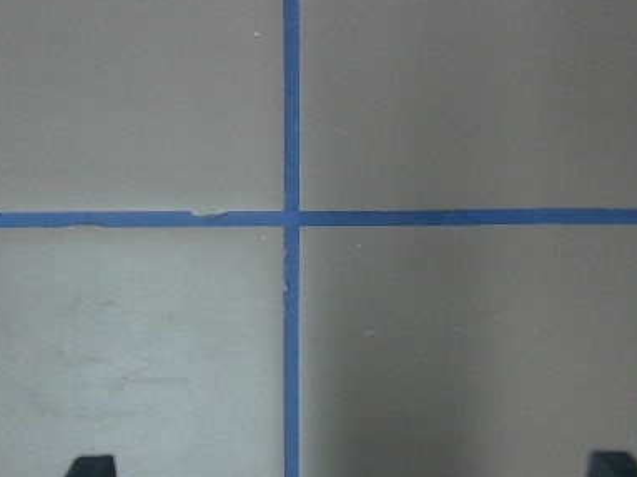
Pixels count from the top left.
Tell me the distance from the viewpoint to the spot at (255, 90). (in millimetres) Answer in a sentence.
From where the picture was taken, the spot at (255, 90) is about 486 millimetres away.
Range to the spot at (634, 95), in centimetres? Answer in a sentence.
Seen from the camera, the spot at (634, 95) lies at a depth of 49.1 centimetres.
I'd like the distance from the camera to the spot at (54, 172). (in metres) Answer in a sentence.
From the viewpoint of this photo, the spot at (54, 172) is 0.485 metres away.
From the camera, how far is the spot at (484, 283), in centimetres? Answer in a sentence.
The spot at (484, 283) sits 49.3 centimetres from the camera.
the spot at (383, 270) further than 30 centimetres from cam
yes
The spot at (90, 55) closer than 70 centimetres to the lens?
yes
